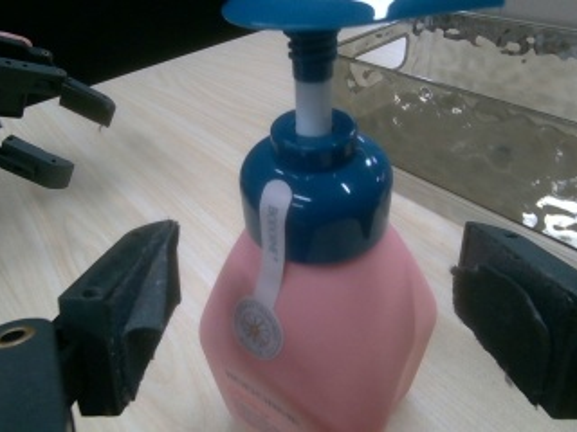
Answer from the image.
[request] camera to pixel (134, 26) distance pls
(Unit: centimetres)
[reply] 87.0 centimeters or so.
[request] Where in the image can you see a bottle?
[reply] (318, 305)
